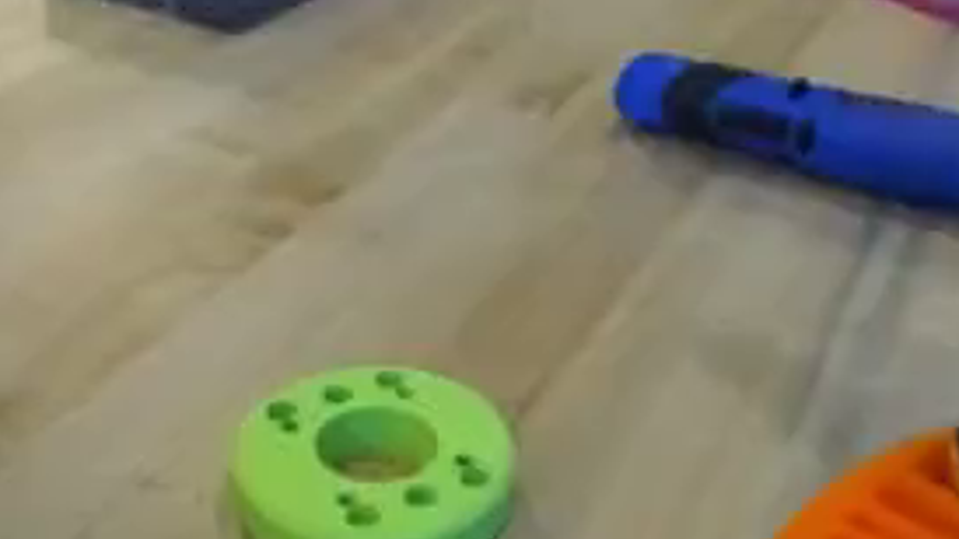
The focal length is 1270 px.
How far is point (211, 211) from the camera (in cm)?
53.8
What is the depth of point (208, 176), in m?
0.559
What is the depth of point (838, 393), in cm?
49.2
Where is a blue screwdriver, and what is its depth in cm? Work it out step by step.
Pixel: (820, 134)
Edges: (822, 183), (842, 87)
Size in the image = √((842 - 822)² + (183 - 87)²) = 98 px
Physical size ≈ 4.6 cm
Depth = focal length · physical size / size in the image = 1270 · 4.6 / 98 = 59.6 cm
